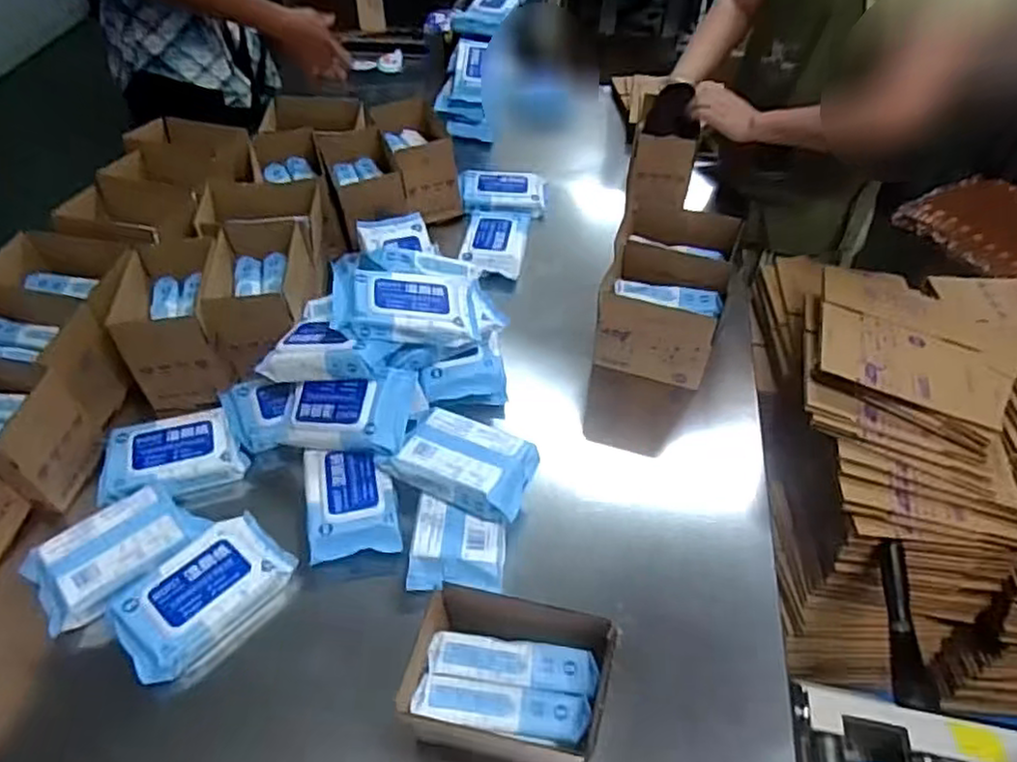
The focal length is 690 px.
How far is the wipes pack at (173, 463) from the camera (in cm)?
83.3
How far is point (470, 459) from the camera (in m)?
0.78
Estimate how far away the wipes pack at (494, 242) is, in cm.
117.9
